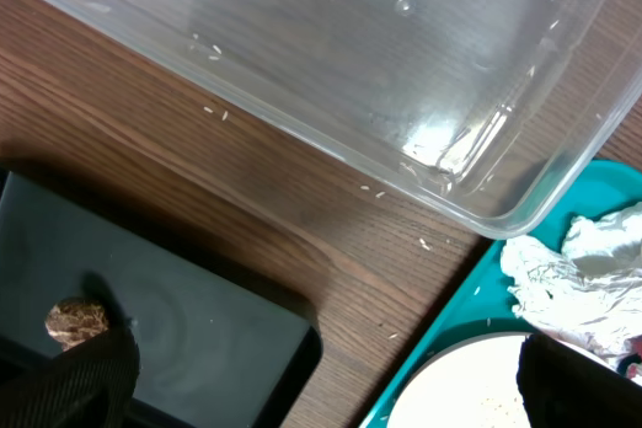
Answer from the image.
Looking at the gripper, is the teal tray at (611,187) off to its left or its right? Right.
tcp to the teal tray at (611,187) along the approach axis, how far ~173 millimeters.
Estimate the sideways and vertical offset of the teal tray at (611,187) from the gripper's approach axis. 189 millimeters right, 32 millimeters down.
